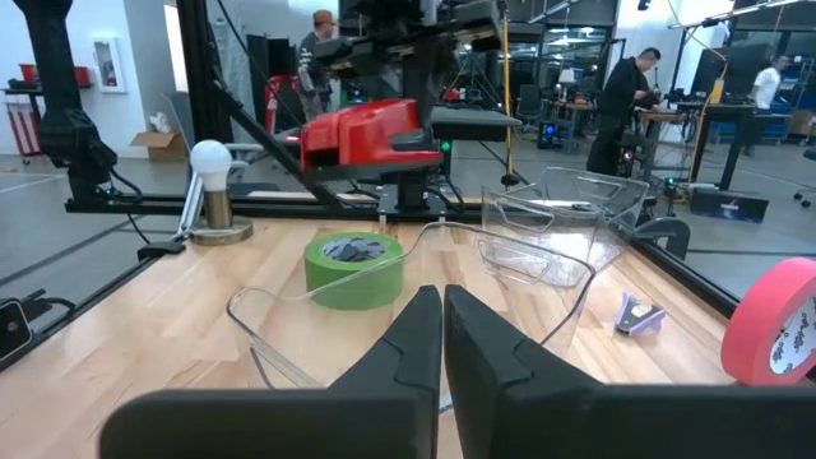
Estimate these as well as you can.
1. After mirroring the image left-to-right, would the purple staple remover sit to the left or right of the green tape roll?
Left.
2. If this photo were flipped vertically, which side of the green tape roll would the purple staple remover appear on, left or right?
Right.
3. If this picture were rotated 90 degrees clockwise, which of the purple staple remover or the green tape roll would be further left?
The purple staple remover.
